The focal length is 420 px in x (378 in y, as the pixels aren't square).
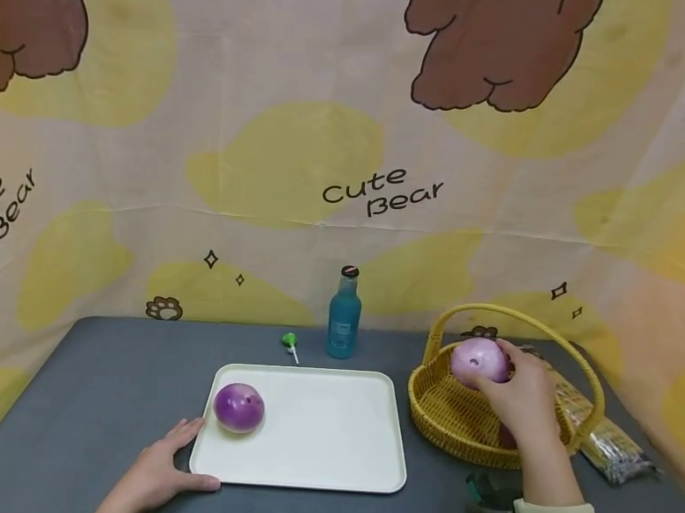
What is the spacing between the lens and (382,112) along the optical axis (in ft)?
1.88

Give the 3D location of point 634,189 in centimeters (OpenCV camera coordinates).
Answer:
(44.8, -11.3, 69.0)

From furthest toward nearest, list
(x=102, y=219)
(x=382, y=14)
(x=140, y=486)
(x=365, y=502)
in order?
(x=102, y=219) > (x=365, y=502) > (x=382, y=14) > (x=140, y=486)

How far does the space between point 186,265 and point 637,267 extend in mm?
773

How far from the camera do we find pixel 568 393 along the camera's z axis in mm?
711

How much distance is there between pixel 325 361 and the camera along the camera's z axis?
0.78 meters

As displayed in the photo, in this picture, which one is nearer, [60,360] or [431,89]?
[431,89]

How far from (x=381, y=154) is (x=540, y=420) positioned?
43.0 cm

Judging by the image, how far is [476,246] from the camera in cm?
75.6

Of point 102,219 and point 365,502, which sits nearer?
point 365,502

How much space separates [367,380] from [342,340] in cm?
8.6

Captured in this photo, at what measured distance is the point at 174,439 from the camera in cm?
54.7

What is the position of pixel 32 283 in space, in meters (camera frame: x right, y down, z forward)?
(-0.483, 0.046, 0.606)

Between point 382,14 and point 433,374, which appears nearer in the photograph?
point 382,14

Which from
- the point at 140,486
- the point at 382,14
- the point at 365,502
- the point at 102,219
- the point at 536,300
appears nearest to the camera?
the point at 140,486

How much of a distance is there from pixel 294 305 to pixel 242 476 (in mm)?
351

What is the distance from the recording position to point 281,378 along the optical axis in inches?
27.82

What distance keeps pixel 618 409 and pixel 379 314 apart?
459mm

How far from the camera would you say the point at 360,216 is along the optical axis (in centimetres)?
68.3

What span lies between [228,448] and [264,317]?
30.4cm

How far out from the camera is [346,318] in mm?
720

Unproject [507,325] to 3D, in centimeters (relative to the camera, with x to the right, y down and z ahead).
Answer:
(32.4, 15.2, 84.8)

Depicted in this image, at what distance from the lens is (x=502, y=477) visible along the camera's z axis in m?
0.58
